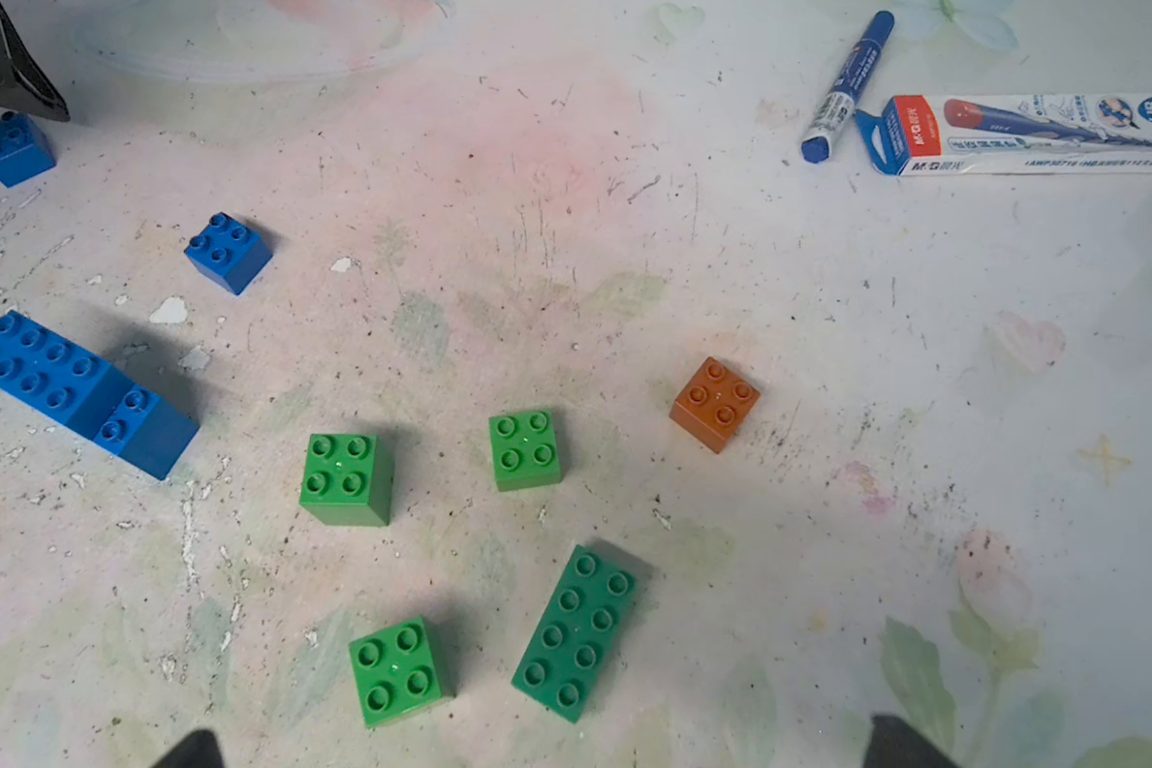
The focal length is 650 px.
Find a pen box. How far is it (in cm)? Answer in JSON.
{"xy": [929, 132], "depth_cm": 39.1}
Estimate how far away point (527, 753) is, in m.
0.28
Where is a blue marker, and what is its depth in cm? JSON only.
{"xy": [864, 55], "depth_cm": 41.2}
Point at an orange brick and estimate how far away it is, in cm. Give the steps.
Pixel: (709, 411)
Edges: (692, 434), (736, 374)
Apparent size = sqrt((736 - 692)**2 + (434 - 374)**2) = 74 px
True size ~ 3.5 cm
Depth = focal length * true size / apparent size = 650 * 3.5 / 74 = 30.7 cm
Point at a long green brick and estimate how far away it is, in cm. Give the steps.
Pixel: (567, 653)
Edges: (541, 618), (610, 649)
Apparent size = sqrt((610 - 541)**2 + (649 - 618)**2) = 76 px
True size ~ 3.2 cm
Depth = focal length * true size / apparent size = 650 * 3.2 / 76 = 27.4 cm
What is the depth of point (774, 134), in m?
0.42
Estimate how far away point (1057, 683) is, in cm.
29.0
